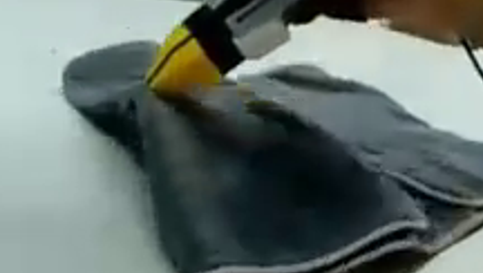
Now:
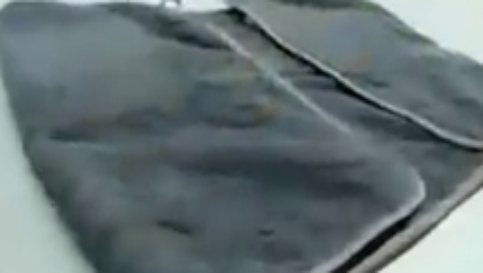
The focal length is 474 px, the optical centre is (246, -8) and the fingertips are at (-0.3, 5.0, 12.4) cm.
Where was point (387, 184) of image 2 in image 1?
[394, 200]
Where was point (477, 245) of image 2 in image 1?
out of view
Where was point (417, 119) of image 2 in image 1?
[406, 180]
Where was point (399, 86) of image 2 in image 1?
[391, 154]
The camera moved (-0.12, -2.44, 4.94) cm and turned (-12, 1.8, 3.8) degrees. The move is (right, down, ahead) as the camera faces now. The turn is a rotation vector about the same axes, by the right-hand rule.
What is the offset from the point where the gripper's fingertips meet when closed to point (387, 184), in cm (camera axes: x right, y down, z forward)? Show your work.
Same point in image 1: (394, 200)
Lens distortion: too large to triangulate
Depth ≈ 23.0 cm
Right of the camera ≈ 7.6 cm
Down from the camera ≈ 10.2 cm
Offset = (right, down, depth) - fingertips = (7.6, 10.2, 23.0) - (-0.3, 5.0, 12.4) = (7.9, 5.2, 10.6) cm
Between the fingers? no
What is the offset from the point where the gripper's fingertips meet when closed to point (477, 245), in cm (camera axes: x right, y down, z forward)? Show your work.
Same point in image 1: out of view, so can't triangulate
Depth ≈ 20.1 cm
Right of the camera ≈ 12.1 cm
Down from the camera ≈ 13.2 cm
Offset = (right, down, depth) - fingertips = (12.1, 13.2, 20.1) - (-0.3, 5.0, 12.4) = (12.4, 8.2, 7.7) cm
Between the fingers? no
